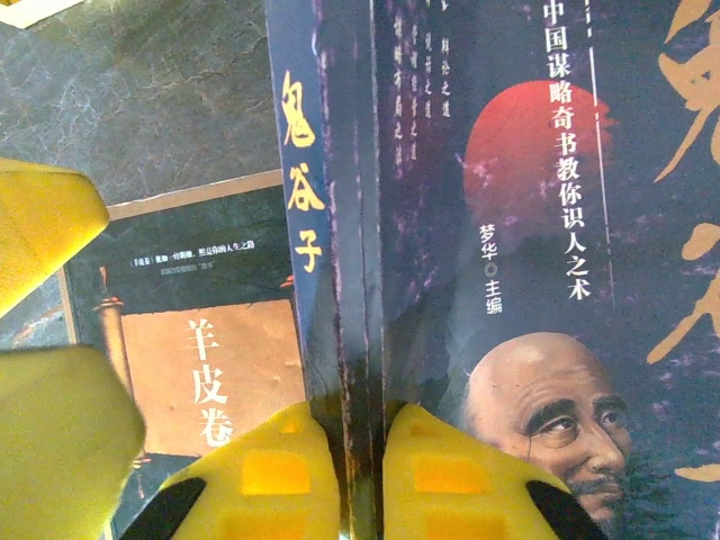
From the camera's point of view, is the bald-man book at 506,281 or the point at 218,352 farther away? Comparing the bald-man book at 506,281 and the point at 218,352, the more distant object is the point at 218,352.
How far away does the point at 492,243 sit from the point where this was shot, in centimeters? The point at 492,243 appears at a camera distance of 11.0 cm.
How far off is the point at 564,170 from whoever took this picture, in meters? From where the picture was taken, the point at 564,170 is about 0.107 m away.
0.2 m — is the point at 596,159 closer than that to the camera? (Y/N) Y
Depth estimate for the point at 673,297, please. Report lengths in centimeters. Looking through the camera, the point at 673,297 is about 10.7 cm away.
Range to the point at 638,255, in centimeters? Relative to the camera, the point at 638,255 sits at a depth of 10.7 cm.
